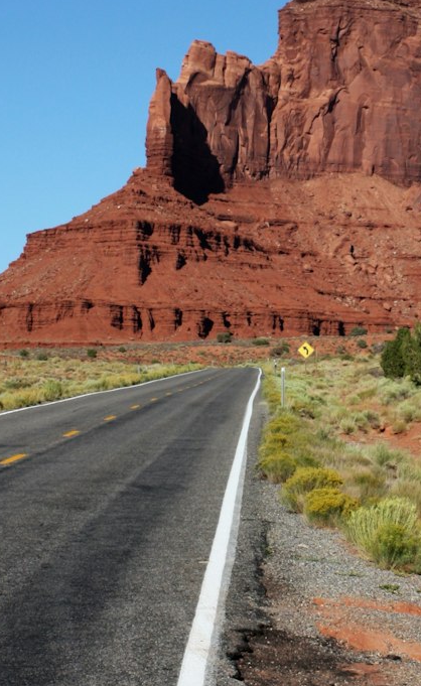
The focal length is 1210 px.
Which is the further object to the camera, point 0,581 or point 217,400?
point 217,400

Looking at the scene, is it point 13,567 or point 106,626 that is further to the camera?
point 13,567

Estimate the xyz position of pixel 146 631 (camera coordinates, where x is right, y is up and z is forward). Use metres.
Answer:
(-0.41, -1.85, 7.93)

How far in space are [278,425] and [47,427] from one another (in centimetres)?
516

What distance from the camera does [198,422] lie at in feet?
98.7

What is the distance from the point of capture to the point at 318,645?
314 inches

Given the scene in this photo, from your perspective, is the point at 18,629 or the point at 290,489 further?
the point at 290,489

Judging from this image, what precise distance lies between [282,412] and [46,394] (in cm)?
1453

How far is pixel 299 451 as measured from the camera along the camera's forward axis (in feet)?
66.7

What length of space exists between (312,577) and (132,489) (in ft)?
19.2

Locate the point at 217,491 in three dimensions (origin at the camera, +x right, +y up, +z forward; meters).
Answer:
(0.09, -1.96, 16.18)

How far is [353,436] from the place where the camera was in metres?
30.1

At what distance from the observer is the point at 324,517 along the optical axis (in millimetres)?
13842

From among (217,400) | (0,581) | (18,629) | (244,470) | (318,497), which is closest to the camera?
(18,629)

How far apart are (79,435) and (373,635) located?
1676cm

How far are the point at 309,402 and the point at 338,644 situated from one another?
1199 inches

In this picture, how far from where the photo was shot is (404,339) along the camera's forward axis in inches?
1825

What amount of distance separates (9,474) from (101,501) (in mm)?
2798

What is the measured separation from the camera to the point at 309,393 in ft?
148

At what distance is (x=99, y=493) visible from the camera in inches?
605

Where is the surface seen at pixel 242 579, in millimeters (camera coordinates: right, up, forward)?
(264, -1930, 9990)

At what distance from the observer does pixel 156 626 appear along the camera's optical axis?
8.08 m

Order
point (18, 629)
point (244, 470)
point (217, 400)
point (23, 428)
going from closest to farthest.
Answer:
1. point (18, 629)
2. point (244, 470)
3. point (23, 428)
4. point (217, 400)
